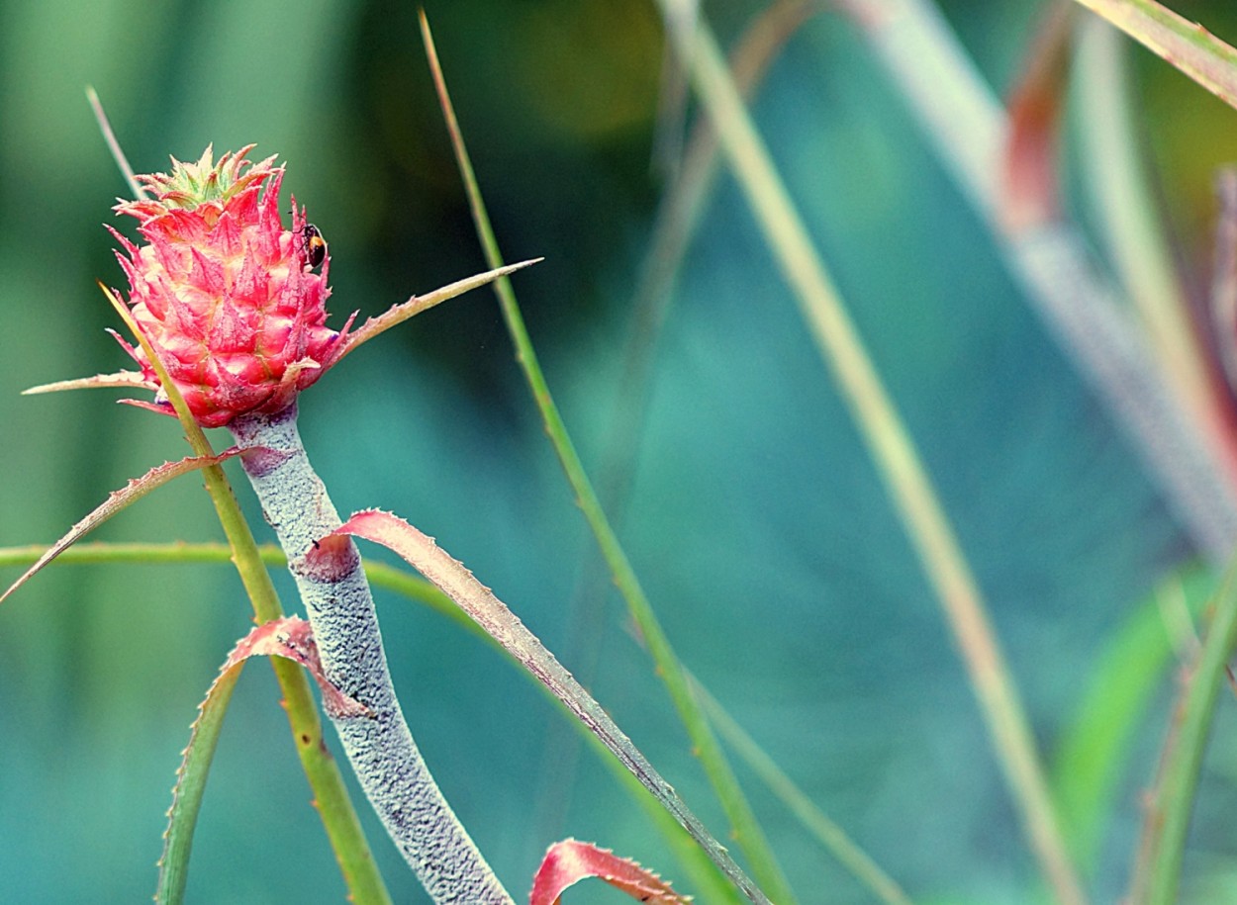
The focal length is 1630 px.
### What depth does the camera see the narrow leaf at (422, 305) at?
30.5 cm

